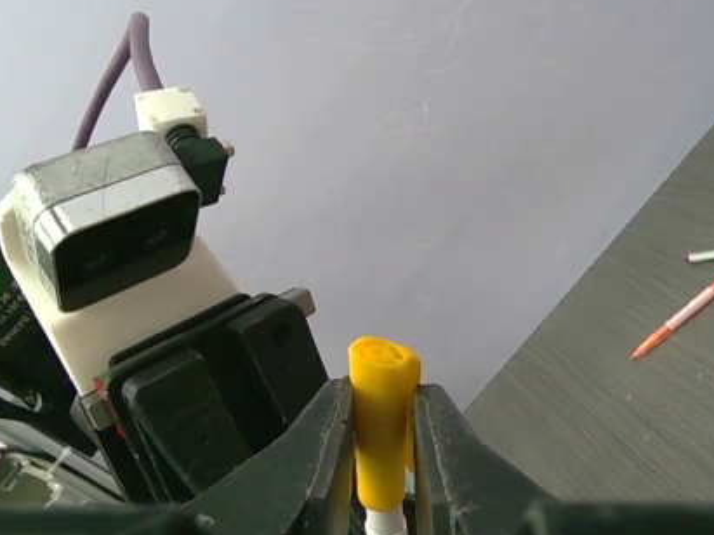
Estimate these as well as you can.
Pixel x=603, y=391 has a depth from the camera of 60.7 cm.
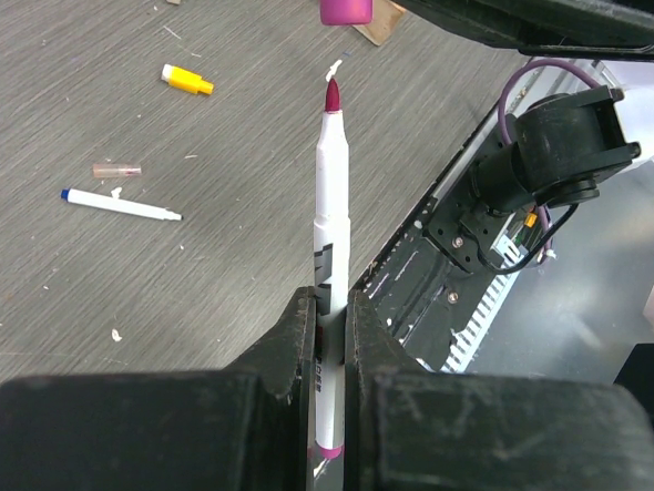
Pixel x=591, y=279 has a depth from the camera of 50.0 cm.
